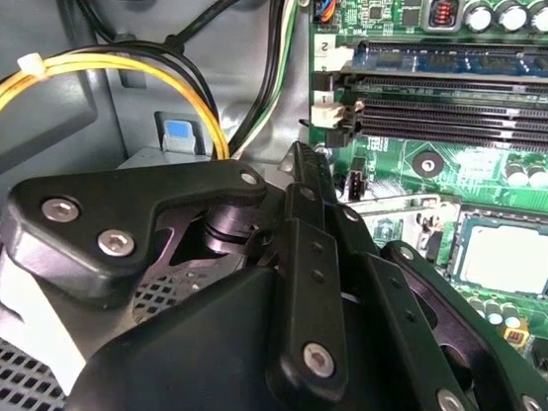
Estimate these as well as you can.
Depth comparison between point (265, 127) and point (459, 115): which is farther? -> point (265, 127)
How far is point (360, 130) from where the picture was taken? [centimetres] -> 15.2 cm
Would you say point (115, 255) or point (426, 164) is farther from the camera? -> point (426, 164)
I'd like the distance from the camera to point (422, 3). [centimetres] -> 12.4 cm
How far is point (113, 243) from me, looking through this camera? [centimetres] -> 7.1 cm
